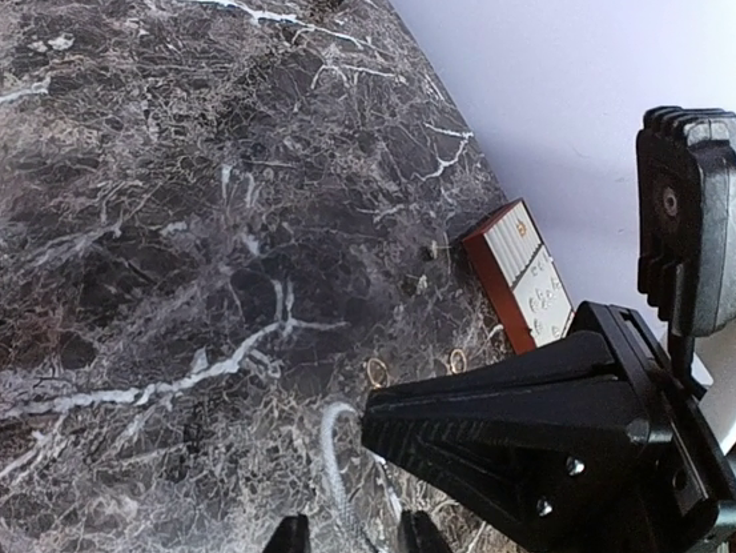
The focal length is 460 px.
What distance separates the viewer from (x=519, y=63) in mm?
548

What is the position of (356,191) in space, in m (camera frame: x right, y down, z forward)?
(-0.009, -0.062, 0.331)

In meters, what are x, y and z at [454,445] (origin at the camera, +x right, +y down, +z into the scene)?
(0.027, 0.052, 0.133)

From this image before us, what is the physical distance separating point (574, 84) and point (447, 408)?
0.547m

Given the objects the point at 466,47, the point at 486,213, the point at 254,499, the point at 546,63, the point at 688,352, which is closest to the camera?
the point at 688,352

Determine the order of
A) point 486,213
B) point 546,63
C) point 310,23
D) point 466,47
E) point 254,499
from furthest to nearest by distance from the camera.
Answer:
point 466,47 → point 546,63 → point 486,213 → point 310,23 → point 254,499

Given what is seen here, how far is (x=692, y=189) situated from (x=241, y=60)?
29.4 cm

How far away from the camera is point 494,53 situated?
561mm

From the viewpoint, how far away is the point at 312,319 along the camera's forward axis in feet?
0.854

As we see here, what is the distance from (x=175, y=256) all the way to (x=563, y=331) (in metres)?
0.424

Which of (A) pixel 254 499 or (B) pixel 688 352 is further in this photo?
(A) pixel 254 499

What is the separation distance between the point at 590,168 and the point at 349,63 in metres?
0.352

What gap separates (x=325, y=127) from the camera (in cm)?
33.2

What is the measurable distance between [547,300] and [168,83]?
1.380 feet

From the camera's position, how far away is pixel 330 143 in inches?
12.99

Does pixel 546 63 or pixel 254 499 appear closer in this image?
pixel 254 499

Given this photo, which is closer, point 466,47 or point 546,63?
point 546,63

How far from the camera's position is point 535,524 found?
0.413 feet

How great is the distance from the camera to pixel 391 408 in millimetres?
129

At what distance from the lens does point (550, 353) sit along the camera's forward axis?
0.447ft

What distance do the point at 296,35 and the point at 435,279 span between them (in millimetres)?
237

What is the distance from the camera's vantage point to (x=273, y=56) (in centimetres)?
31.8

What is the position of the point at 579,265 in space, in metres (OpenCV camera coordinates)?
(0.299, -0.016, 0.599)
